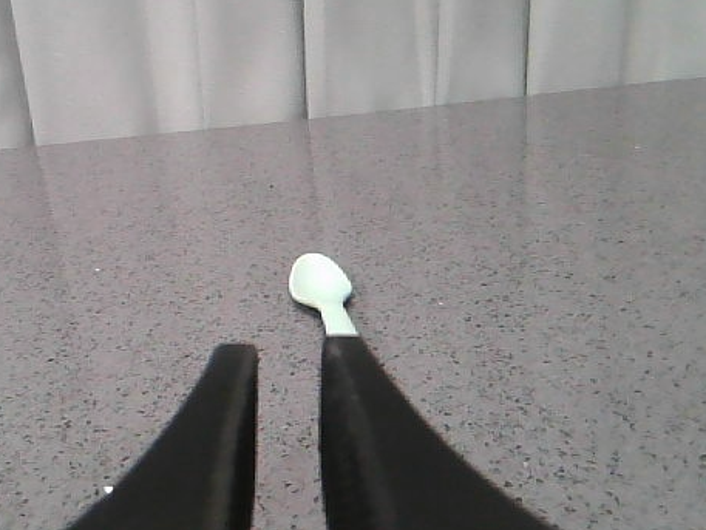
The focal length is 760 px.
The estimated depth of the short pale mint-green plastic spoon seen at (322, 280) from the camera is 16.4 in.
Between the surface at (587, 99) and the surface at (382, 349), the more distant from the lens is the surface at (587, 99).
The surface at (601, 394) lies at roughly 13.3 in from the camera.
The distance between the lens and the surface at (433, 234) is 19.6 in.
Along the camera's viewing axis, the surface at (419, 322) is 15.6 in out.
Relative to the camera, the surface at (513, 184) sits at a depth of 22.5 in.
In this image, the depth of the surface at (365, 30) is roughly 29.8 in.
